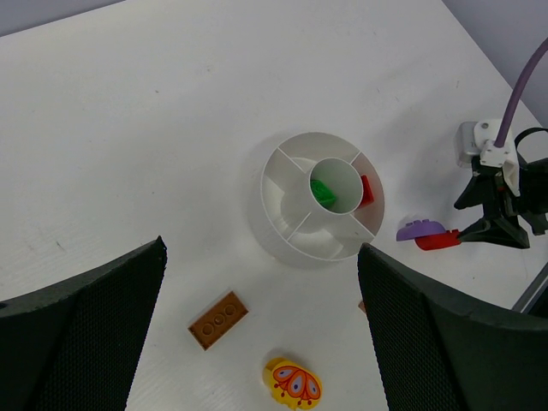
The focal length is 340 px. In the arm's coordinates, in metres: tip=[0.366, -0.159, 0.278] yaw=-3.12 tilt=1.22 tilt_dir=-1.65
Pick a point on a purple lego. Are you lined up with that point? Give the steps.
Purple lego: pixel (417, 229)
Spot straight below the gripper: (208, 292)
Error right in the image ≈ 0.278 m
Error up in the image ≈ 0.092 m
Image right, in the arm's axes = (cos(yaw), sin(yaw)) = (cos(-3.12), sin(-3.12)) = (-1.000, -0.022)
Image up, in the arm's axes = (-sin(yaw), cos(yaw)) = (0.022, -1.000)
Move = error right × image right + error up × image up = 0.278 × (-1.000, -0.022) + 0.092 × (0.022, -1.000) = (-0.276, -0.098) m
Goal = tip + move = (0.366, -0.159) + (-0.276, -0.098) = (0.090, -0.257) m
Distance to move = √((-0.276)² + (-0.098)²) = 0.293 m
Lined up (within 0.02 m)? 0.293 ≥ 0.02, so no
